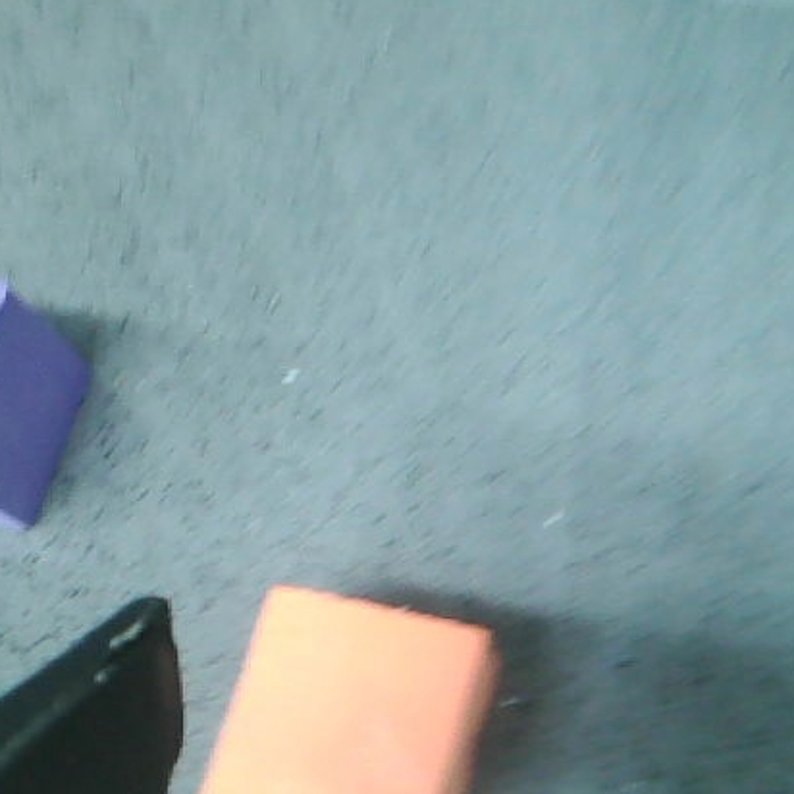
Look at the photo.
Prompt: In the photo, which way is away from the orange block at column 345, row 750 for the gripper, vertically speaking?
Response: up

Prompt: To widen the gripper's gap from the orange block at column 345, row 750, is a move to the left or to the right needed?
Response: right

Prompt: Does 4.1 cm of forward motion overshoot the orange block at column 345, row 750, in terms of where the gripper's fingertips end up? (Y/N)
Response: N

